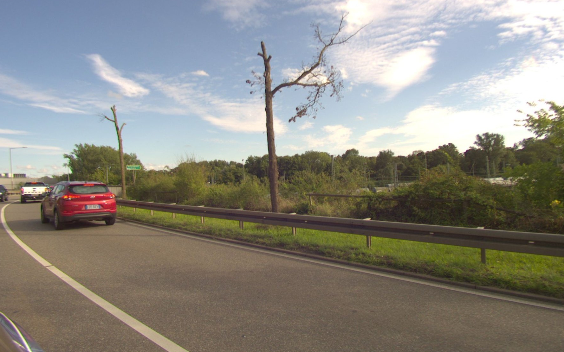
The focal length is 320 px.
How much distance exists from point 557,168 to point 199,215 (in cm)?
1038

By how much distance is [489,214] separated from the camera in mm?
8532

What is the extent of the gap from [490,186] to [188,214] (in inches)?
357

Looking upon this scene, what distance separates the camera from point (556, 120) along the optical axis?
8.83m

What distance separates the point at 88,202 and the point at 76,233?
103 cm

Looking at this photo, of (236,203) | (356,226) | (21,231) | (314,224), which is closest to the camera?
(356,226)

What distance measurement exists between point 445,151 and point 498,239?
5.54 meters

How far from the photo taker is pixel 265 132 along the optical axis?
896cm

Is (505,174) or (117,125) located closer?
(505,174)

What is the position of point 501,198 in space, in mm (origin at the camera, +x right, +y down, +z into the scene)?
(6140, 612, 9055)

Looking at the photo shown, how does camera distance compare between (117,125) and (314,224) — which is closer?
(314,224)

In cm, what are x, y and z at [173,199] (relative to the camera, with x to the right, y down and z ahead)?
(-667, 140, 1924)

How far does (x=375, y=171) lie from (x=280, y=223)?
7.36 m

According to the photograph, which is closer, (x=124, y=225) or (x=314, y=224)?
(x=314, y=224)

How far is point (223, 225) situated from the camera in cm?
983

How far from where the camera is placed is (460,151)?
32.8 feet

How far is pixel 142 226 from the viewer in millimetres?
11378

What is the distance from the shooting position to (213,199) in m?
16.8

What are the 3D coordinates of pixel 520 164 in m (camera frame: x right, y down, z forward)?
(6.67, -0.31, 9.11)

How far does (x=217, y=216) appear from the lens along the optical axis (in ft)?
30.5

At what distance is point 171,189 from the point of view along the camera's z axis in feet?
64.6

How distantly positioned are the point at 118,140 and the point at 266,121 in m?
11.5

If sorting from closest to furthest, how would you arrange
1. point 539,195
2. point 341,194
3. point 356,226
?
point 356,226 → point 539,195 → point 341,194
